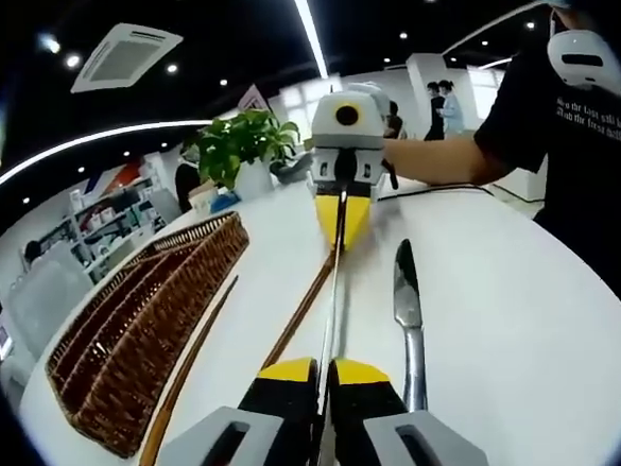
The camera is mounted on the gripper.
**Question:** depth from camera for point (226,367)
In inches, please. Number only.
**Answer:** 5

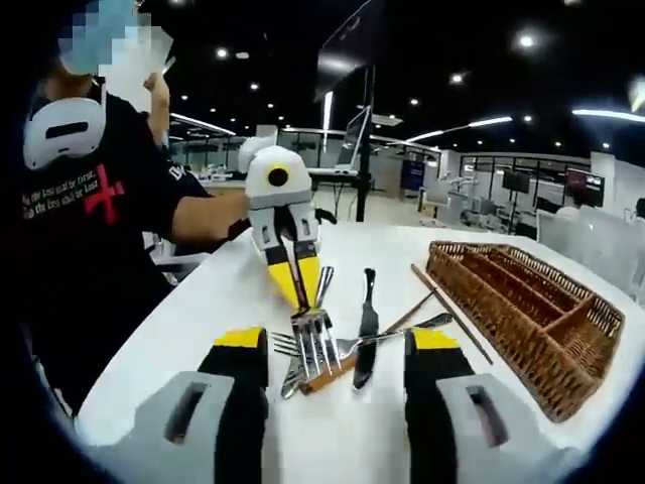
**Question:** depth from camera for point (393,149)
In inches, please. Number only.
**Answer:** 213

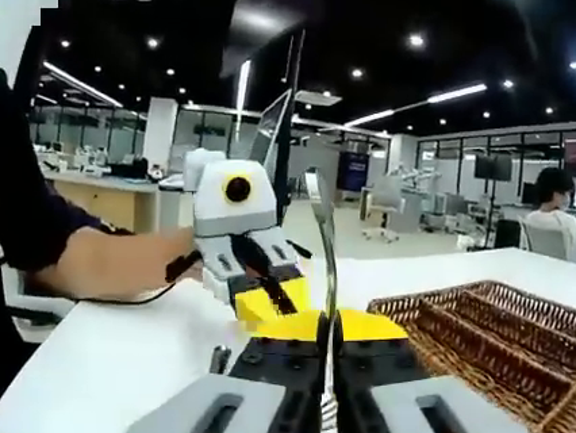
**Question:** depth from camera for point (372,241)
In inches, please. Number only.
**Answer:** 158

